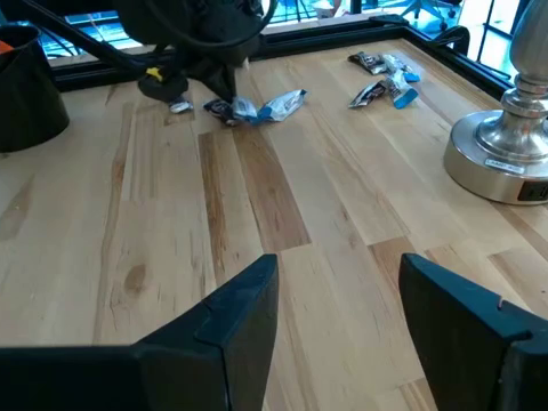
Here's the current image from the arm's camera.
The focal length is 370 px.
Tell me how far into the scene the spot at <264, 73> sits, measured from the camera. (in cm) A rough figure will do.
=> Roughly 62 centimetres from the viewpoint.
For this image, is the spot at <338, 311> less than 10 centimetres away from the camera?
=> no
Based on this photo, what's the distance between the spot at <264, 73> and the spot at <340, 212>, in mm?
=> Approximately 362 millimetres.
